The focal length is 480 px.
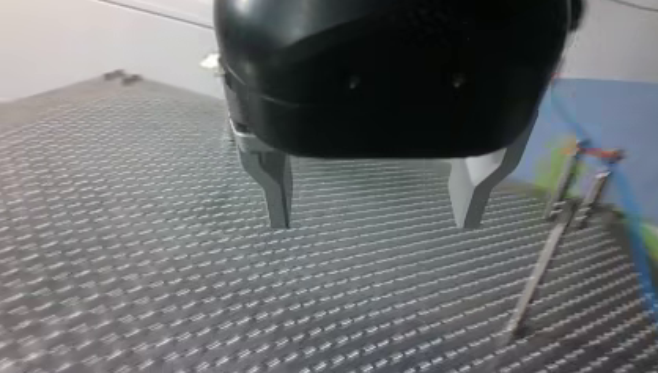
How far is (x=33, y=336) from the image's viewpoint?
286 mm

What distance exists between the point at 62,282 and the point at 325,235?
0.227 meters

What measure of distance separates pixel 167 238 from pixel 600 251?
497 millimetres

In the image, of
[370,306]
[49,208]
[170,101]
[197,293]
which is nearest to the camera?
[197,293]

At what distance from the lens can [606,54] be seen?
2.361 ft

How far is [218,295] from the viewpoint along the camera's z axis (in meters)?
0.355

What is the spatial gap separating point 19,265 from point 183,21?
2.228 feet

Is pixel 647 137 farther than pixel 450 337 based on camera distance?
Yes

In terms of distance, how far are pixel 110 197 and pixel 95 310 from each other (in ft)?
0.512

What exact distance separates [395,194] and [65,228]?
1.192 ft

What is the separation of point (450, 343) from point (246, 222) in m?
0.215

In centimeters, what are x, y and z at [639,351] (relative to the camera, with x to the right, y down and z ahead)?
(26.6, 14.2, 40.3)

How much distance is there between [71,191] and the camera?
44.2cm

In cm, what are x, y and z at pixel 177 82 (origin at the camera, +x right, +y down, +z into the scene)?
(-25.7, -17.5, 82.0)

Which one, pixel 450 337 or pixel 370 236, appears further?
pixel 370 236

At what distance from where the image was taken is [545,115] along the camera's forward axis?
0.741m

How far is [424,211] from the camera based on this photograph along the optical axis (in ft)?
1.863

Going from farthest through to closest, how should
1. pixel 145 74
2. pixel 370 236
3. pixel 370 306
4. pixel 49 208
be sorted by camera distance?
pixel 145 74, pixel 370 236, pixel 49 208, pixel 370 306

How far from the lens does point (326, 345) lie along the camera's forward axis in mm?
332

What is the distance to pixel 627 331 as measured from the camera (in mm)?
427

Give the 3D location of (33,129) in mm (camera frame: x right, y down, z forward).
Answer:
(-327, -63, 540)

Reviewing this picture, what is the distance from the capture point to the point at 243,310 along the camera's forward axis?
1.132ft
